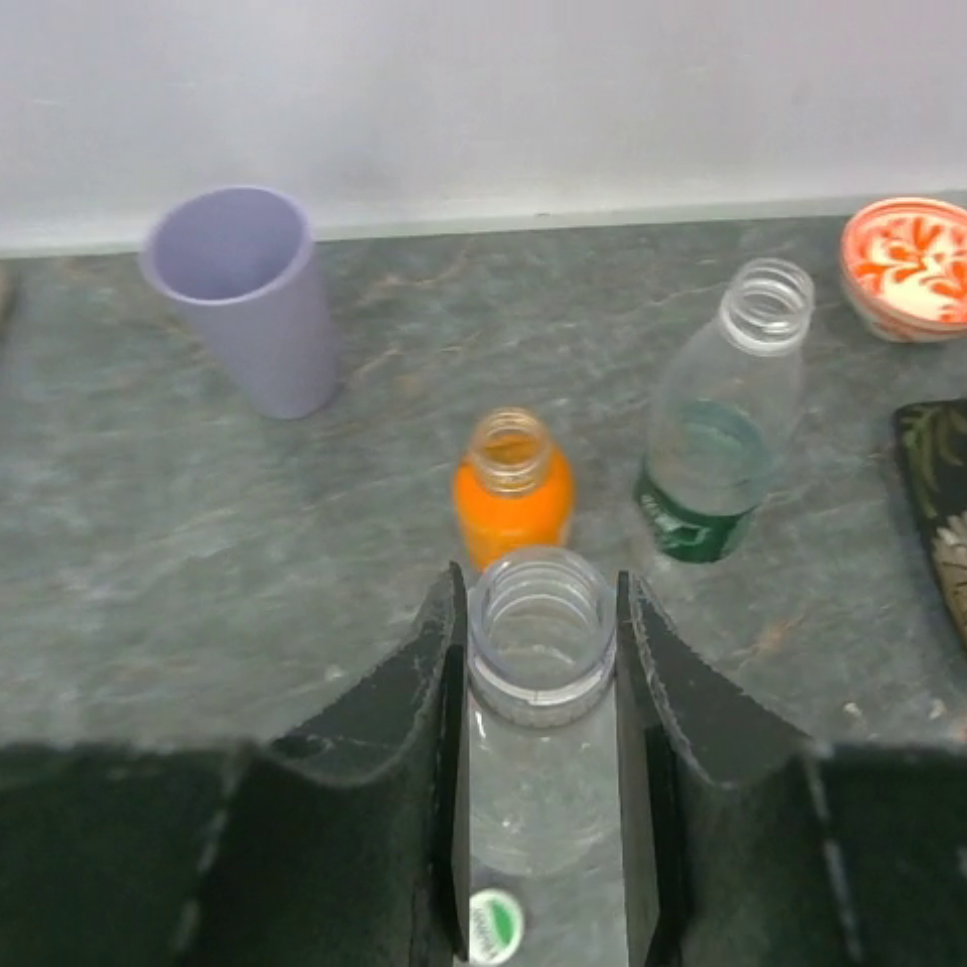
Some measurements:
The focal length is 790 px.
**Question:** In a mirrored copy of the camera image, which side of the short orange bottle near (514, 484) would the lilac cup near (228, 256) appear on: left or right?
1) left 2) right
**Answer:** 2

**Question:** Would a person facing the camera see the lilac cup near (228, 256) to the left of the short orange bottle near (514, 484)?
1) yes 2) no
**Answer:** 2

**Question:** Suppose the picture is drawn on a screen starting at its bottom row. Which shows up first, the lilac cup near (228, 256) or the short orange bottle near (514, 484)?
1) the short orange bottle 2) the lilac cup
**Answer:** 1

